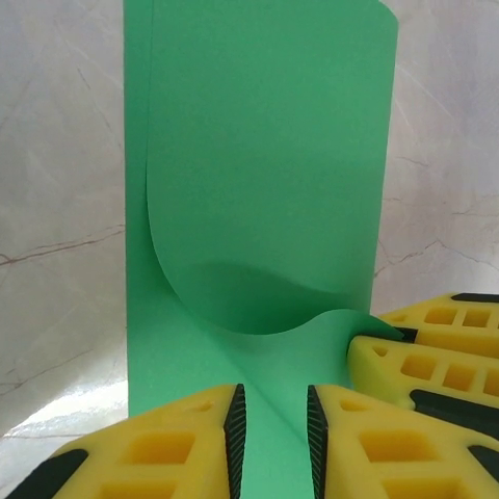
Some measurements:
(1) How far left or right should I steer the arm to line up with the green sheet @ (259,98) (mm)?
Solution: 5 millimeters left
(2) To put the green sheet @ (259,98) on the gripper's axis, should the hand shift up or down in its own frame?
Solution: Up
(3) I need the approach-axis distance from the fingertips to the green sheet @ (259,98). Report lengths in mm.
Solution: Approximately 59 millimeters
